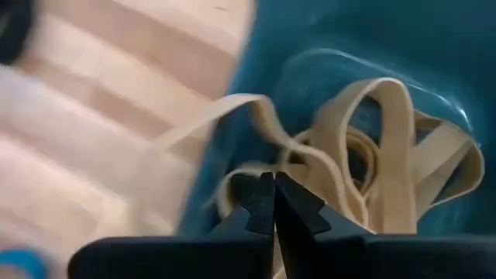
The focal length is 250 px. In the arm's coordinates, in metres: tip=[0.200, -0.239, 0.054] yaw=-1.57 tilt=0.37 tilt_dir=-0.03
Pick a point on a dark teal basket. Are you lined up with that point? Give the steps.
Dark teal basket: at (326, 43)
Where the gripper would land: (267, 168)
Error right in the picture ≈ 0.039 m
Error up in the picture ≈ 0.082 m
Picture right, in the arm's axes = (cos(yaw), sin(yaw)) = (cos(-1.57), sin(-1.57)) = (0.001, -1.000)
Picture up, in the arm's axes = (-sin(yaw), cos(yaw)) = (1.000, 0.001)
Move = error right · picture right + error up · picture up = 0.039 · (0.001, -1.000) + 0.082 · (1.000, 0.001) = (0.082, -0.039) m
Target = tip + move = (0.200, -0.239) + (0.082, -0.039) = (0.282, -0.278) m
Distance to move = √(0.082² + (-0.039)²) = 0.091 m
Lined up (within 0.02 m)? 0.091 ≥ 0.02, so no
